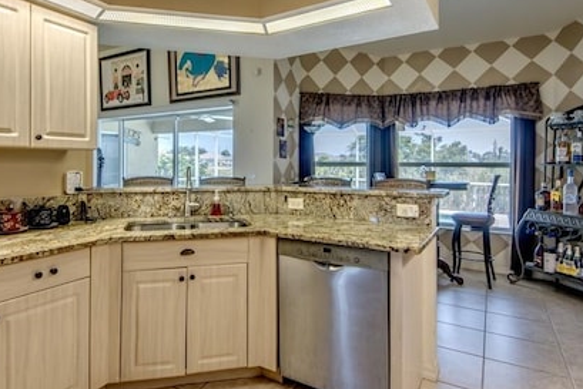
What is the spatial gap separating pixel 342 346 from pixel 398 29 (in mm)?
1765

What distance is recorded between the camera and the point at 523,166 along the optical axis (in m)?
4.45

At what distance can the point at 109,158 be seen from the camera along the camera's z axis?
582 centimetres

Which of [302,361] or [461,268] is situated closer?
[302,361]

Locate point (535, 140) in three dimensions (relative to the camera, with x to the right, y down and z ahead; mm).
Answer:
(2694, -638, 4448)

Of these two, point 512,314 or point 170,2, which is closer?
point 170,2

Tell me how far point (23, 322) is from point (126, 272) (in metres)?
0.49

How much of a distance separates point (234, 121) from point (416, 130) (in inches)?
93.9

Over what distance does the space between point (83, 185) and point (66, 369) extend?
44.1 inches

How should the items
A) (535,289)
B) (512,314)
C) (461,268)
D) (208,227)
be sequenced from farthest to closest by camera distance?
(461,268)
(535,289)
(512,314)
(208,227)

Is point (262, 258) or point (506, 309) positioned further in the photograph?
point (506, 309)

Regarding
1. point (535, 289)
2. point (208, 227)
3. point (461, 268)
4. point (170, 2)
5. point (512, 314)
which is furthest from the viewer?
point (461, 268)

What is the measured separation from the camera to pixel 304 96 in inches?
183

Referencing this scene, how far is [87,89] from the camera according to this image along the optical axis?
6.74ft

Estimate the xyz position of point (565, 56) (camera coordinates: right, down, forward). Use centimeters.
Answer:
(286, -149, 414)

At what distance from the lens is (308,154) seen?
4.80m

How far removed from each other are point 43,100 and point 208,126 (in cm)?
312

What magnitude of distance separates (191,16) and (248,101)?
93.8 inches

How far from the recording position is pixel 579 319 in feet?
11.1

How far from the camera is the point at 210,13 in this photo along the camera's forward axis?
189cm

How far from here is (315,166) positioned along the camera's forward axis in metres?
5.07

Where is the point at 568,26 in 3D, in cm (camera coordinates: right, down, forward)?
(288, -180, 410)

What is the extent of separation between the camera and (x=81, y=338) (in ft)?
5.99
